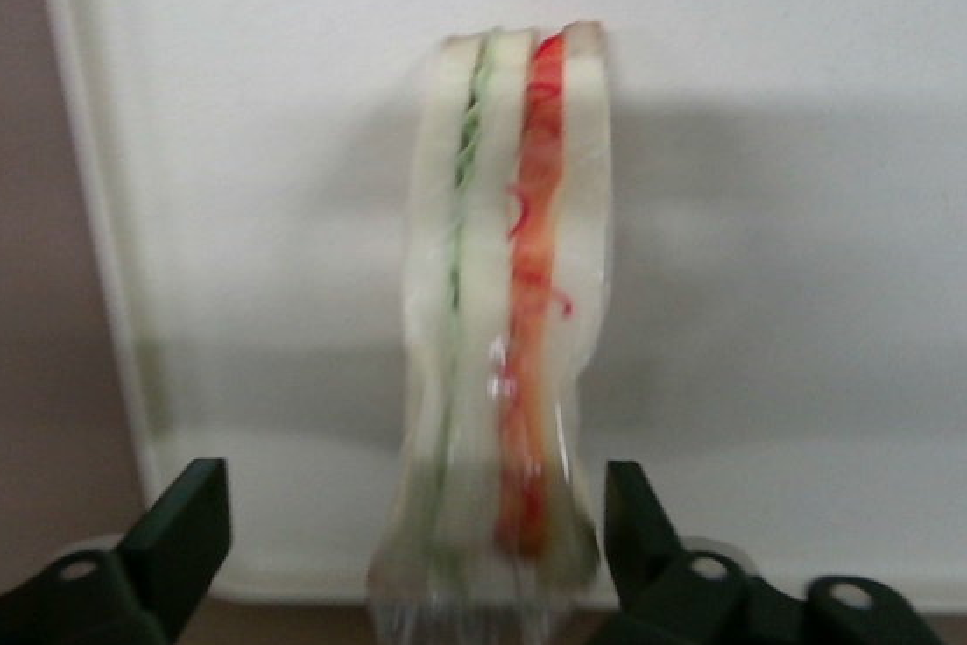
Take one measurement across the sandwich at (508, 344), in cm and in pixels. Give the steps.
Physical size ≈ 4.2 cm
Edge pixels: (404, 340), (595, 348)
Apparent size = √((595 - 404)² + (348 - 340)²) = 191 px
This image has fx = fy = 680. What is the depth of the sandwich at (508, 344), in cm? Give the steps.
Distance from the camera = focal length × physical size / apparent size = 680 × 4.2 / 191 = 15.0 cm
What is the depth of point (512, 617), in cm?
14.9
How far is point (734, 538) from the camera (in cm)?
25.8
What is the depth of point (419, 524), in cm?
14.7
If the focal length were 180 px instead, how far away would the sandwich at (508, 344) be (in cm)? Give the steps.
Distance from the camera = focal length × physical size / apparent size = 180 × 4.2 / 191 = 4.0 cm
